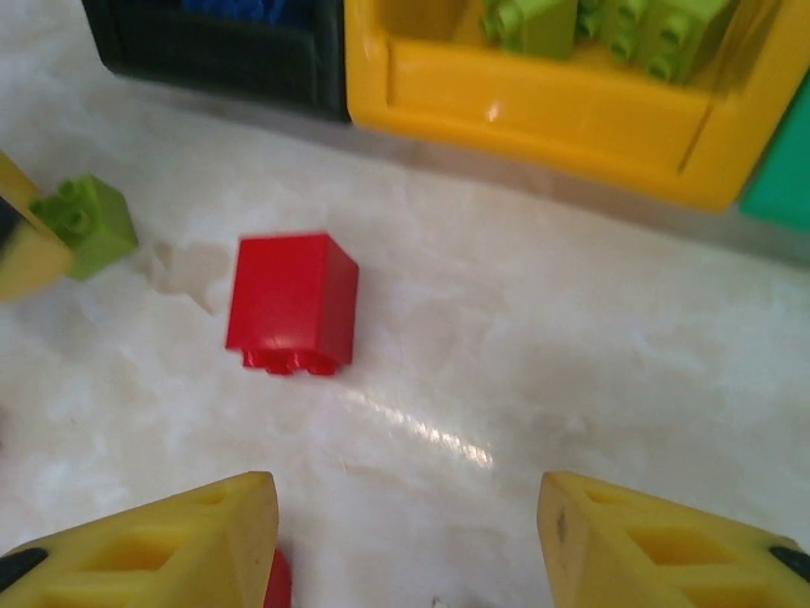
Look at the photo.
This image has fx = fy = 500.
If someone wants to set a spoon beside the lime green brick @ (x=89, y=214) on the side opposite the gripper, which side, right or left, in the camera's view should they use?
left
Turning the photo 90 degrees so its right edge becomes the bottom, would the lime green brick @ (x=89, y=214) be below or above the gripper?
above
